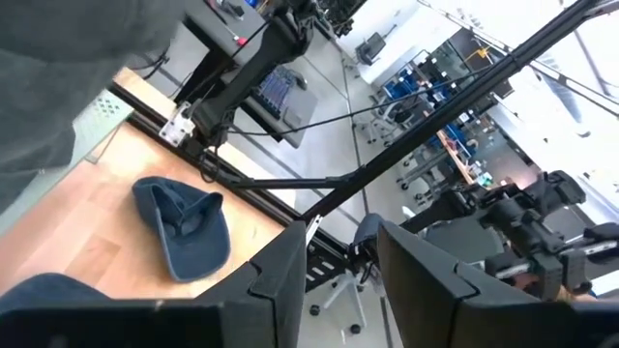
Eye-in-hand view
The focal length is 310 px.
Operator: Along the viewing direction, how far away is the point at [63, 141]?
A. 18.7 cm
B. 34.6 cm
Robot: B
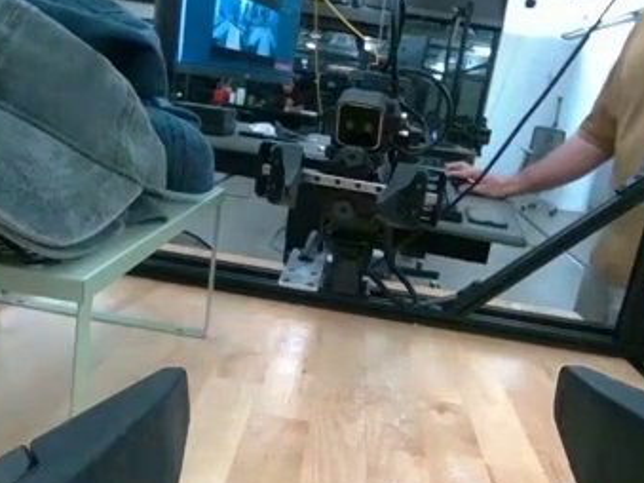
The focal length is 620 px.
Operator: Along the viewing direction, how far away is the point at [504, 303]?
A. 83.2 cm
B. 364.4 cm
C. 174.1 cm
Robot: A
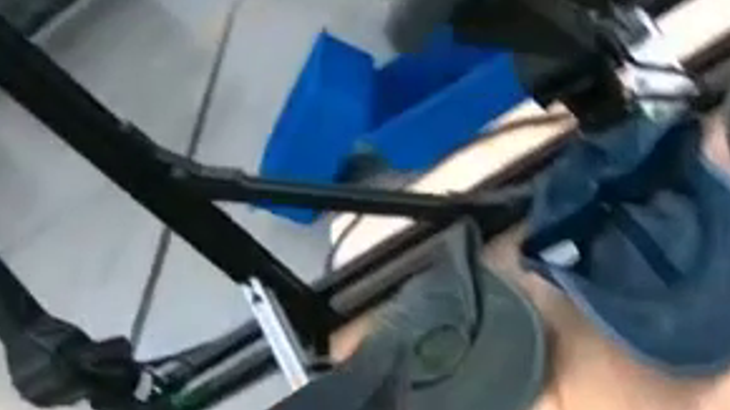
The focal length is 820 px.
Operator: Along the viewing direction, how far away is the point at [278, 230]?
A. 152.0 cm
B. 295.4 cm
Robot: B
